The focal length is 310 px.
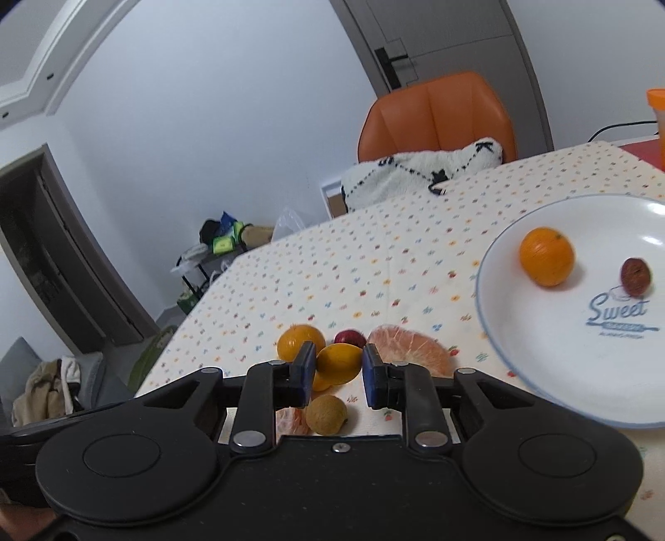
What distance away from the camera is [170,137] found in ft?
5.473

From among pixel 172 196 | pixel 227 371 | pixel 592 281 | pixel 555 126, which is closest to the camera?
pixel 592 281

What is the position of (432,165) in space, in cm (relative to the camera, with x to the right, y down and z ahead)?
(23.8, -28.6, 75.7)

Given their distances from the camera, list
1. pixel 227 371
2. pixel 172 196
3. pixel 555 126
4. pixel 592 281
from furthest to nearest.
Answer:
pixel 172 196, pixel 555 126, pixel 227 371, pixel 592 281

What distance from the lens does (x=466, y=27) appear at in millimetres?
1109

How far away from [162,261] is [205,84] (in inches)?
56.80

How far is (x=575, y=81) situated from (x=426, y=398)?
1.491 metres

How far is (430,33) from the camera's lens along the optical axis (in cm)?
116.7

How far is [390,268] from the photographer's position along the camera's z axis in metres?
0.321

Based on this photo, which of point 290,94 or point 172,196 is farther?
point 172,196

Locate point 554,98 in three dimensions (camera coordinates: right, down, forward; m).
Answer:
(1.060, -0.876, 1.088)

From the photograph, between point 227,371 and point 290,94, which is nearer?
point 227,371

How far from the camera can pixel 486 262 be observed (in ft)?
0.646

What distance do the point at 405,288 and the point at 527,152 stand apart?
1.662 m

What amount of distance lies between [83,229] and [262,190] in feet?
5.598

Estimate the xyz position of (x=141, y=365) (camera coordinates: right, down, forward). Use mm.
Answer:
(-1645, 746, 2089)

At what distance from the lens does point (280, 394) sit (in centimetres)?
9.5

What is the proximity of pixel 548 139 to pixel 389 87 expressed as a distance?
935 mm

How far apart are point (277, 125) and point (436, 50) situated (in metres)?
0.962

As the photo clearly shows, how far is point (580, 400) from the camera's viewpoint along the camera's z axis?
0.336 feet

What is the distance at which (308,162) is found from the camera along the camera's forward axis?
1.678 m

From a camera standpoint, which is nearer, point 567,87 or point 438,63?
point 567,87

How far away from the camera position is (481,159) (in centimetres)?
66.4
